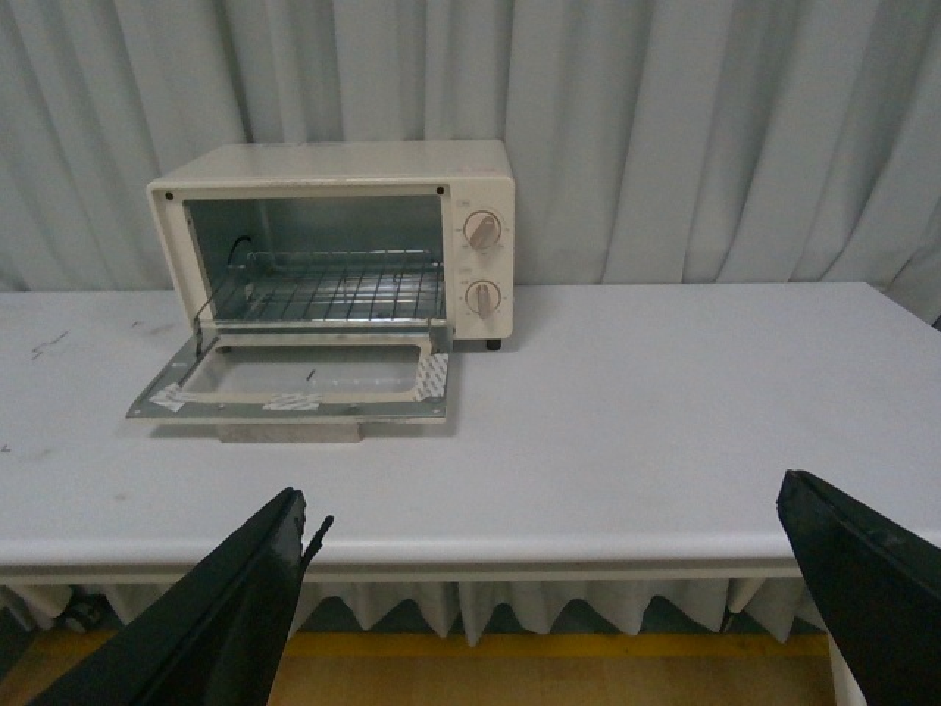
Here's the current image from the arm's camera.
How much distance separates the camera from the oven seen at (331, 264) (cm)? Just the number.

75.7

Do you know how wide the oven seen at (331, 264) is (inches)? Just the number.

13.7

